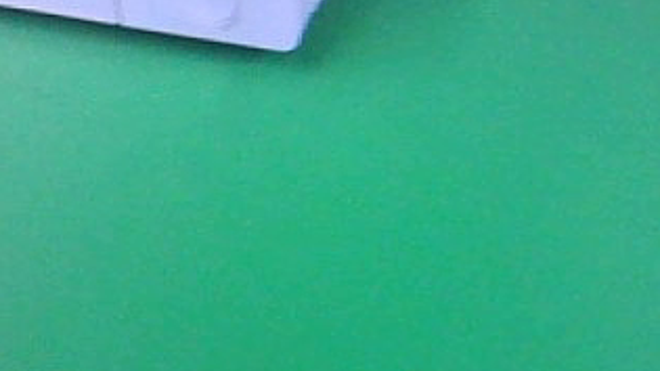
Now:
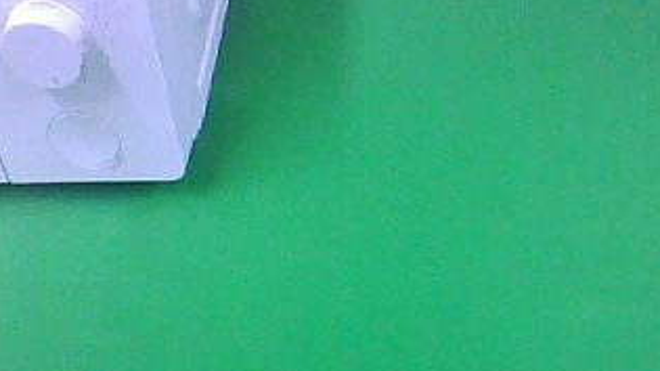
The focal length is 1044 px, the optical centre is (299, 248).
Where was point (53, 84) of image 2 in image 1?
out of view
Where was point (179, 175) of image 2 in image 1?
[290, 46]
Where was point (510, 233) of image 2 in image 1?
[616, 166]
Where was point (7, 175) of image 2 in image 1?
[118, 16]
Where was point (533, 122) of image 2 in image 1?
out of view
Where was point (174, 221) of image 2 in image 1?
[276, 92]
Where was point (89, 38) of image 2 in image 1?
out of view
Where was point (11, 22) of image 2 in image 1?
out of view
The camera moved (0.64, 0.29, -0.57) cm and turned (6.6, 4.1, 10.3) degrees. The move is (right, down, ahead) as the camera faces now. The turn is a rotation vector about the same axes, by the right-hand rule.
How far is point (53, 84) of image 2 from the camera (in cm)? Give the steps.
Match in image 1: out of view, so can't triangulate
Depth by eye ≈ 46.2 cm
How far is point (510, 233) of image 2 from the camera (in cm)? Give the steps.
Match in image 1: (616, 166)
Lens distortion: small
Corrected for the turn = (616, 166) rotated by (-6.6, -4.1, -10.3) degrees = (526, 239)
Disparity in x = 526 − 510 = 16 px
Pixels from centre = 526 − 299 = 227 px
Depth = (focal length × move right − pixels from centre × move ahead) ÷ disparity = (1044 × 0.64 − 227 × (-0.57)) ÷ 16 = (668.16 − (-129.39)) ÷ 16 = 797.55 ÷ 16 = 49.8 cm
